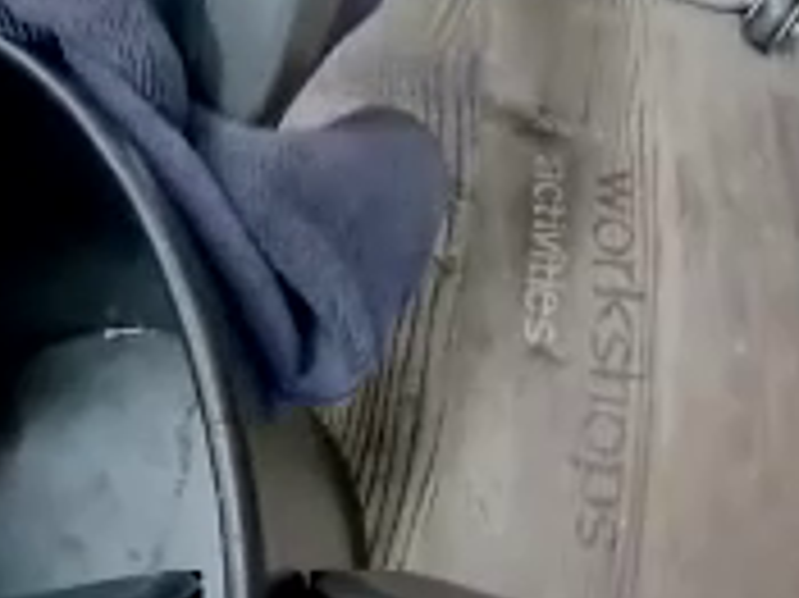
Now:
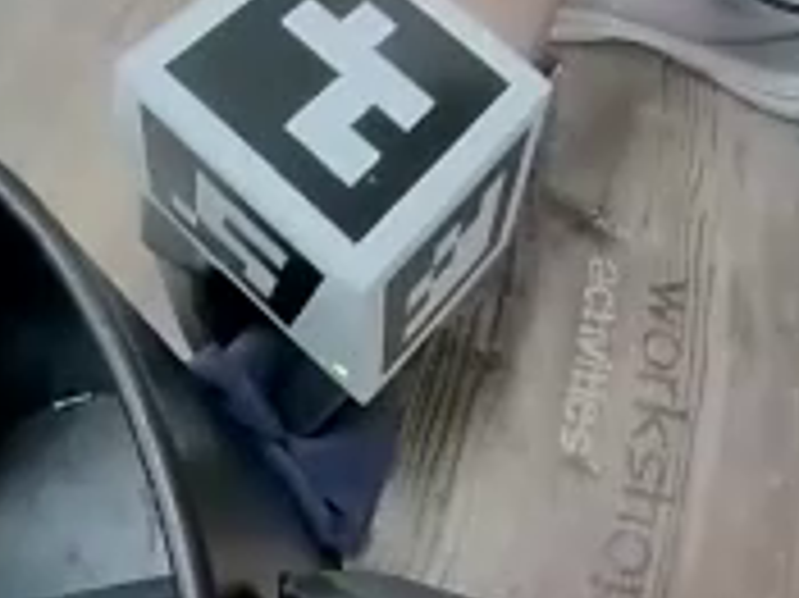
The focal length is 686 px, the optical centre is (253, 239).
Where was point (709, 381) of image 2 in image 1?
[664, 261]
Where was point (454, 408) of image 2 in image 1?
[420, 313]
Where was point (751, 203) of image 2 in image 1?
[688, 89]
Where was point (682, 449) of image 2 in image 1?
[645, 328]
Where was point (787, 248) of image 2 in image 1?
[728, 128]
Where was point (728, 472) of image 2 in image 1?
[693, 346]
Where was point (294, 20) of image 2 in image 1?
moved
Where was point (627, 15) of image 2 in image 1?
out of view
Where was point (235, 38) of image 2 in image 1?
moved
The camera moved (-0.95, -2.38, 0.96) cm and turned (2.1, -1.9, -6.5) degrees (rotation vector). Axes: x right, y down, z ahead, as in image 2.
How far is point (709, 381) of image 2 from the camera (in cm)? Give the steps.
In image 1: (664, 261)
Lens distortion: too large to triangulate
Depth by eye: about 30.3 cm
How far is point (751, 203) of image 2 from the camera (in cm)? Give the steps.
In image 1: (688, 89)
Lens distortion: too large to triangulate
Depth by eye: about 33.9 cm
